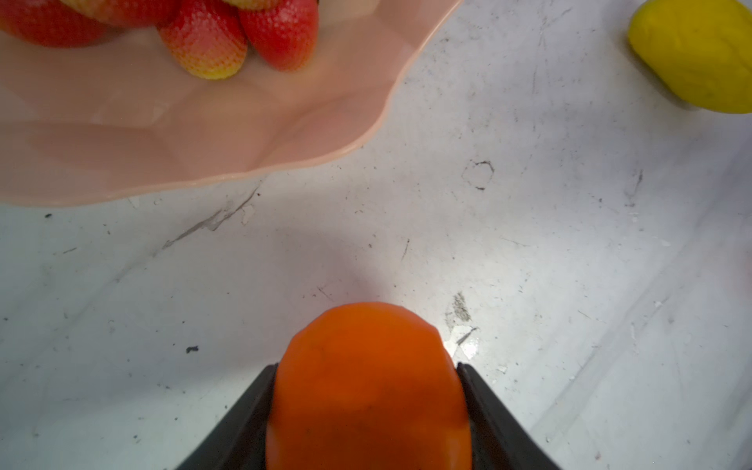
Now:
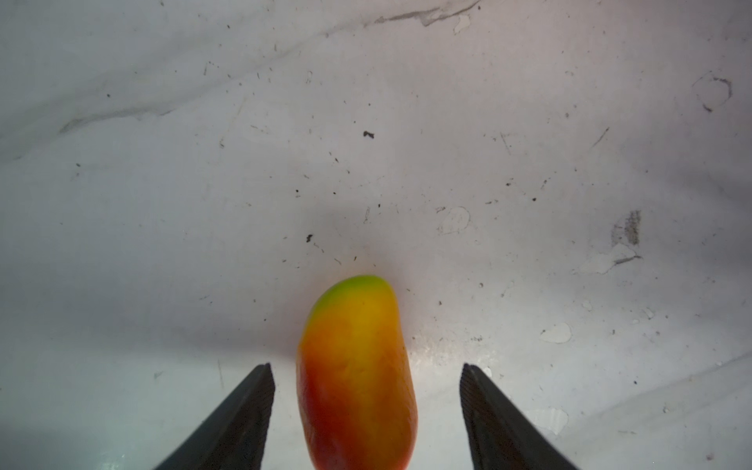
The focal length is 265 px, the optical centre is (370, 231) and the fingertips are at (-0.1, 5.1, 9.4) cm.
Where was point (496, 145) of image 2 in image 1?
[317, 299]
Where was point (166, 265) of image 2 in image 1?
out of view
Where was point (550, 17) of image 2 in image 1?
[324, 176]
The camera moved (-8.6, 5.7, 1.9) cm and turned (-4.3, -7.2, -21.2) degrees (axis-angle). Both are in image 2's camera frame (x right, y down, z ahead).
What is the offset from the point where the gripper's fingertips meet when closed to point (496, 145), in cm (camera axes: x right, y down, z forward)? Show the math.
In image 1: (317, 299)
Lens distortion: small
With the camera's turn undone = (317, 299) rotated by (4.3, 7.2, 21.2) degrees = (334, 261)
Shift in x = 334 - 496 = -162 px
Pixels from centre = 334 - 370 = -36 px
Depth = (focal length × move right - pixels from centre × move ahead) / shift = (265 × (-8.6) - (-36) × 1.9) / (-162) = (-2279 - (-68.4)) / (-162) = -2210.6 / (-162) = 13.6 cm
Right of the camera ≈ 6.4 cm
Down from the camera ≈ -4.1 cm
From the fingertips = (right, down, depth) - fingertips = (6.4, -4.1, 13.6) - (-0.1, 5.1, 9.4) = (6.5, -9.2, 4.2) cm
Between the fingers? no
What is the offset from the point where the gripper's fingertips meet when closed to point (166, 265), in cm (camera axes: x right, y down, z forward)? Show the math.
In image 1: out of view, so can't triangulate
Depth ≈ 12.6 cm
Right of the camera = (x - centre x) × depth / focal length = (166 - 370) × 12.6 / 265 = -9.7 cm
Down from the camera = (y - centre y) × depth / focal length = (265 - 231) × 12.6 / 265 = 1.6 cm
From the fingertips = (right, down, depth) - fingertips = (-9.7, 1.6, 12.6) - (-0.1, 5.1, 9.4) = (-9.6, -3.5, 3.2) cm
Between the fingers? no
